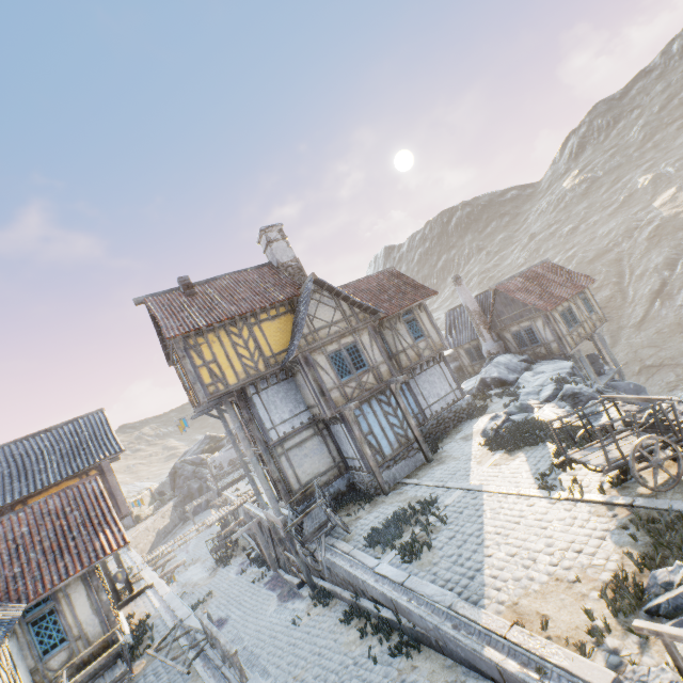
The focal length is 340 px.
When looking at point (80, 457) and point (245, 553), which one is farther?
point (245, 553)

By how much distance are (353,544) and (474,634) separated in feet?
19.6

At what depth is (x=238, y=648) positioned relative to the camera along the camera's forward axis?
46.2 feet

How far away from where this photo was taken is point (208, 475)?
1943 inches

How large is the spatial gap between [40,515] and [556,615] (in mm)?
17388

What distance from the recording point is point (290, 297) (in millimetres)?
17062

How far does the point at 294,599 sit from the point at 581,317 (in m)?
24.3

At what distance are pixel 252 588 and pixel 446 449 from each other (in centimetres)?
1408

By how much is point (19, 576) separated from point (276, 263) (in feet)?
53.9

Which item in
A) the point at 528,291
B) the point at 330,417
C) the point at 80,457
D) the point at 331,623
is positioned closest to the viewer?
the point at 331,623

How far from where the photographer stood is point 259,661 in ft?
39.1

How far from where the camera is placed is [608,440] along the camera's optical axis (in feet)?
28.8

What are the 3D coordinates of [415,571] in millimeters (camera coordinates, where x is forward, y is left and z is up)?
(8836, -1919, -5950)

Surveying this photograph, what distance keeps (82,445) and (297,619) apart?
1430 cm

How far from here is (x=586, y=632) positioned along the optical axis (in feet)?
17.4

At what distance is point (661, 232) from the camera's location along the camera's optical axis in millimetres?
47031

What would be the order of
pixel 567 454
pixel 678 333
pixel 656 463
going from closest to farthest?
pixel 656 463 < pixel 567 454 < pixel 678 333

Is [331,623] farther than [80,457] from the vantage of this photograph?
No

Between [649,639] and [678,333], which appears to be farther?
[678,333]

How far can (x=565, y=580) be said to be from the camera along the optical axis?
6512 mm

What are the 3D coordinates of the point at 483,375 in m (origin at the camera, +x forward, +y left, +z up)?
(22.22, -9.27, -2.19)

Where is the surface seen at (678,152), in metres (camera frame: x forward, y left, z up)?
(63.06, -62.18, 34.98)

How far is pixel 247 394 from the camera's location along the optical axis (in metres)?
15.7
